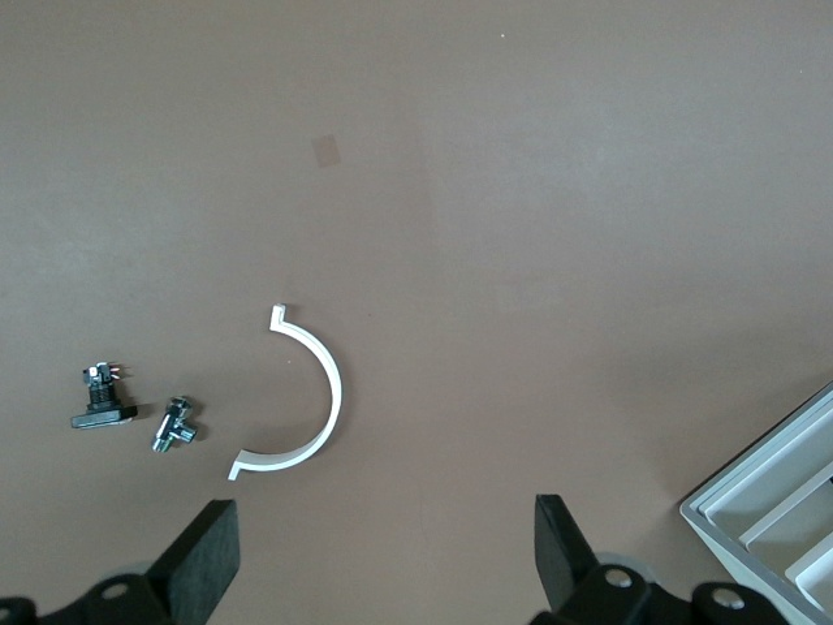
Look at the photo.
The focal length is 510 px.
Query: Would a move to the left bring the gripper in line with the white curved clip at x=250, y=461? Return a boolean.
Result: True
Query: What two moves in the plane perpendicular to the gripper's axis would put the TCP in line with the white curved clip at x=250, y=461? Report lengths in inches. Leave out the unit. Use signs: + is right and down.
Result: (-6.8, 4.9)
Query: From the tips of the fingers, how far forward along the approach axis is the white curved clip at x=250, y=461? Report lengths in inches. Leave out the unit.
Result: 14.4
